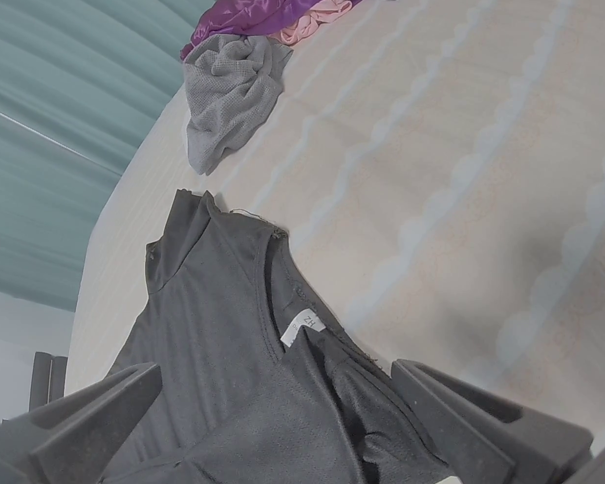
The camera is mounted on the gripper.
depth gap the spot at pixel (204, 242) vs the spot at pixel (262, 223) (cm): 6
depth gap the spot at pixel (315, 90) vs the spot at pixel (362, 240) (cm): 10
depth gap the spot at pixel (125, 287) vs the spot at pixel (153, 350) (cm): 15
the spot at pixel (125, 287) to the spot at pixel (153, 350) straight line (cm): 23
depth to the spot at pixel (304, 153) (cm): 24
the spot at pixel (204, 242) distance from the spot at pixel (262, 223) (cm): 11
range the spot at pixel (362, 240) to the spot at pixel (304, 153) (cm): 11
